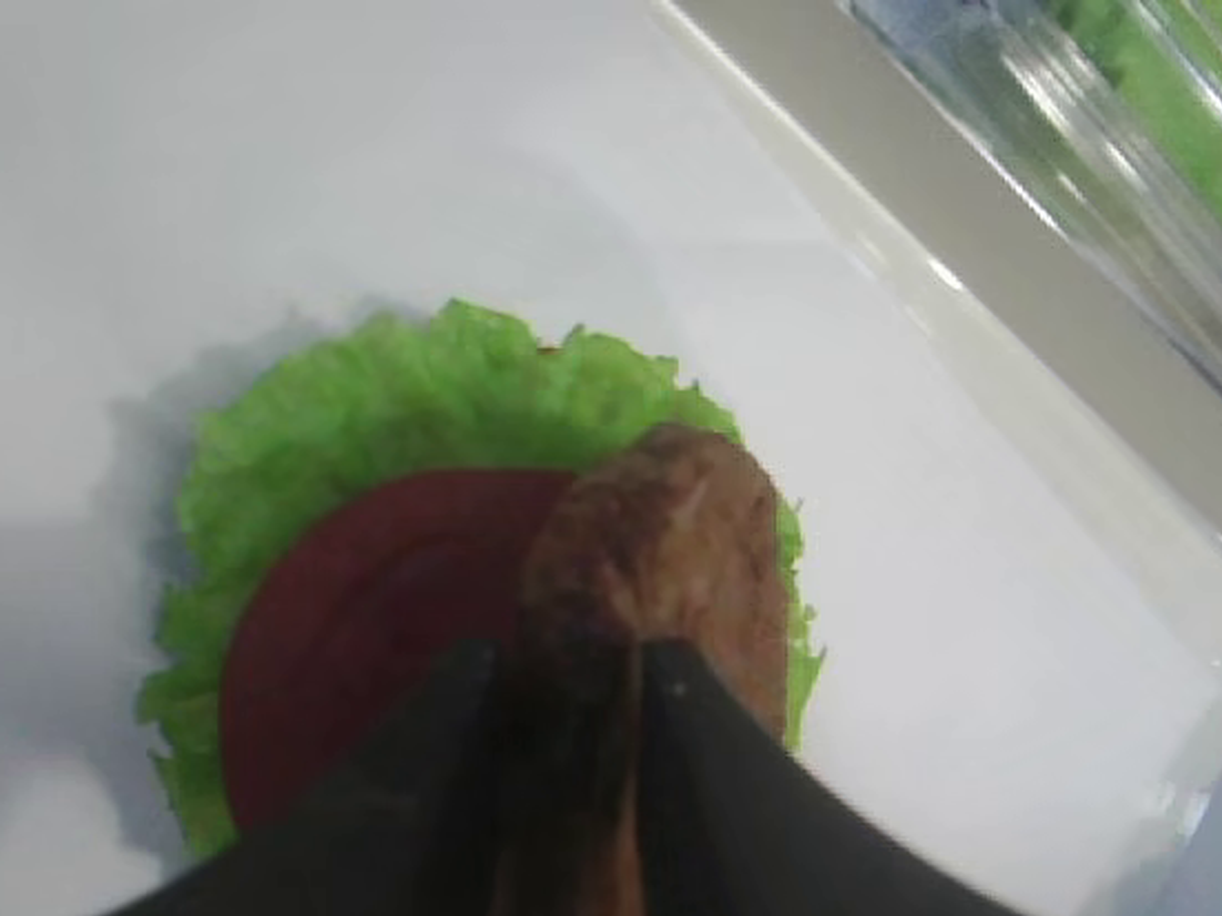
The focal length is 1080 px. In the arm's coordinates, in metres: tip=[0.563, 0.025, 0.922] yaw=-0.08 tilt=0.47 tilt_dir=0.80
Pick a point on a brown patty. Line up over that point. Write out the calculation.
Brown patty: at (653, 548)
Where the gripper would land: (574, 720)
Gap right in the picture ≈ 0.010 m
Gap up in the picture ≈ 0.019 m
Picture right, in the arm's axes = (cos(yaw), sin(yaw)) = (cos(-0.08), sin(-0.08)) = (0.997, -0.080)
Picture up, in the arm's axes = (-sin(yaw), cos(yaw)) = (0.080, 0.997)
Move = gap right * picture right + gap up * picture up = 0.010 * (0.997, -0.080) + 0.019 * (0.080, 0.997) = (0.011, 0.018) m
Goal = tip + move = (0.563, 0.025) + (0.011, 0.018) = (0.574, 0.043) m
Distance to move = sqrt(0.011^2 + 0.018^2) = 0.021 m
Lined up already (within 0.02 m)? 0.021 >= 0.02, so no
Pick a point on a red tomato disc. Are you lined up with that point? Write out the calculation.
Red tomato disc: at (406, 575)
Where the gripper would land: (574, 720)
Gap right in the picture ≈ -0.010 m
Gap up in the picture ≈ 0.011 m
Picture right, in the arm's axes = (cos(yaw), sin(yaw)) = (cos(-0.08), sin(-0.08)) = (0.997, -0.080)
Picture up, in the arm's axes = (-sin(yaw), cos(yaw)) = (0.080, 0.997)
Move = gap right * picture right + gap up * picture up = -0.010 * (0.997, -0.080) + 0.011 * (0.080, 0.997) = (-0.009, 0.012) m
Goal = tip + move = (0.563, 0.025) + (-0.009, 0.012) = (0.554, 0.037) m
Distance to move = sqrt((-0.009)^2 + 0.012^2) = 0.015 m
Lined up (within 0.02 m)? 0.015 < 0.02, so yes
